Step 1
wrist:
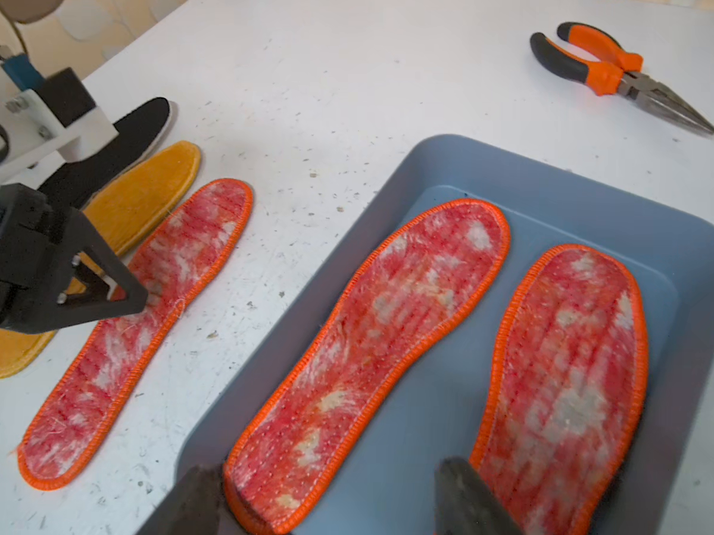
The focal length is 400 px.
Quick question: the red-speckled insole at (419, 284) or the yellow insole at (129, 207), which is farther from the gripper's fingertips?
yellow insole

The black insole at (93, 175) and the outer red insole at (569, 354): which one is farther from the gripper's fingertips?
black insole

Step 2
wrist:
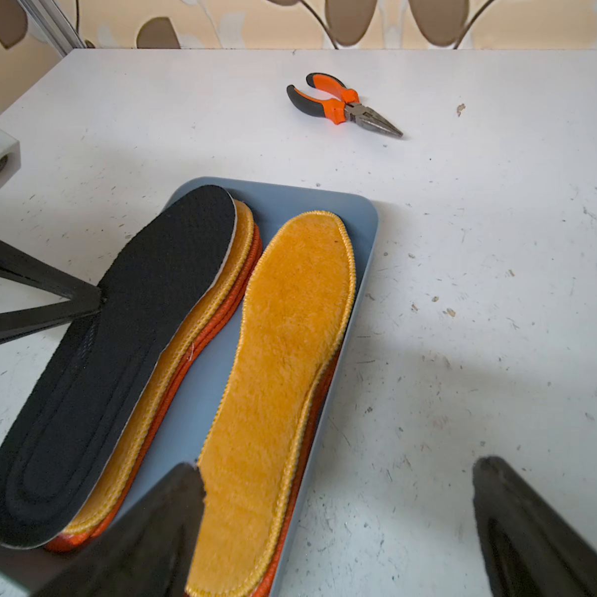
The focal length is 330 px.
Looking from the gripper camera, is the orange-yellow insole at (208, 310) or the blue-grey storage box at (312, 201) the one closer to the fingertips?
orange-yellow insole

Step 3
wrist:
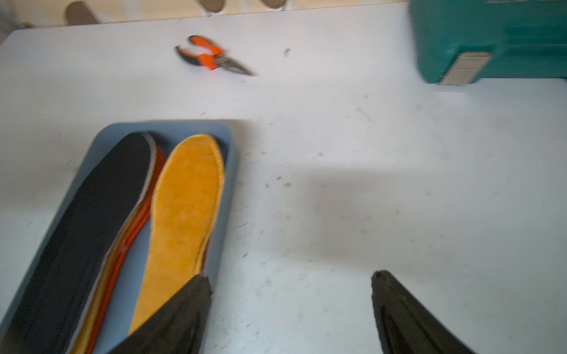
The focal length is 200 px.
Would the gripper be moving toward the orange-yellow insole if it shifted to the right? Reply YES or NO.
NO

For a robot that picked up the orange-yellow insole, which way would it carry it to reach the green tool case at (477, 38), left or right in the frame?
right

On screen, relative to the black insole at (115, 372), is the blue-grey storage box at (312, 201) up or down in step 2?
up

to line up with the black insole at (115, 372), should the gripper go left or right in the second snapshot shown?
left

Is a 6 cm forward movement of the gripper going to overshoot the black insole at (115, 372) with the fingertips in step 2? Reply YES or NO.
NO

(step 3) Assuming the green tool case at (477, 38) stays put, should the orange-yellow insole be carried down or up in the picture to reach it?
up

